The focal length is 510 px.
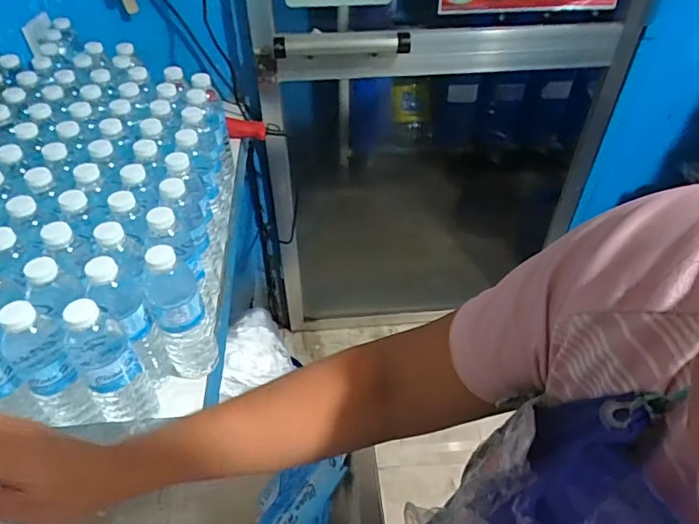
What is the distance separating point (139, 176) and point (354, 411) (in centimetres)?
45.9

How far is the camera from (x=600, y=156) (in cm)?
142.1

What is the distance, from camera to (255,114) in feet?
4.240

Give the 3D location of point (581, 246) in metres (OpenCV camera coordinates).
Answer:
(0.133, -0.009, 0.294)

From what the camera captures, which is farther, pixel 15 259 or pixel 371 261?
pixel 371 261

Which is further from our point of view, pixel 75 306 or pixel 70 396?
pixel 70 396

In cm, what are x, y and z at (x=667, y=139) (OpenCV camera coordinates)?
(86.4, -33.3, 139.6)

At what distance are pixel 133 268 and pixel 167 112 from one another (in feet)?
1.087

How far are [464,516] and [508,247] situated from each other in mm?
1982

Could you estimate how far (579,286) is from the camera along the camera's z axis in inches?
11.10

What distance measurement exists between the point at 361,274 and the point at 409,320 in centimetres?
28.4

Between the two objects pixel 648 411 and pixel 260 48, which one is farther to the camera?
pixel 260 48

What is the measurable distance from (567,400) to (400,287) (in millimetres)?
1797

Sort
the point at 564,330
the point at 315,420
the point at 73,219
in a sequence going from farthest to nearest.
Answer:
the point at 73,219 > the point at 315,420 > the point at 564,330

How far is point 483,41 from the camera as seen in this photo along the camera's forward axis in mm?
1194

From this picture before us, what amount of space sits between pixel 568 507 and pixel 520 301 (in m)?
0.130

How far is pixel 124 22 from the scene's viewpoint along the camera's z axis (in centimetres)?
111.5

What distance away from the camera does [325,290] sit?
78.53 inches

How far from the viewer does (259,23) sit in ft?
3.569

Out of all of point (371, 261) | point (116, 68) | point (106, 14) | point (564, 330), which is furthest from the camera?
point (371, 261)

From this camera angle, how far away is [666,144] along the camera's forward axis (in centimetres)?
141.5

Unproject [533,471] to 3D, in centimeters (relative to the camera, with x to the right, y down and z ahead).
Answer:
(9.6, 10.9, 26.7)

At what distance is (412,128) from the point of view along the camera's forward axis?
8.183 feet
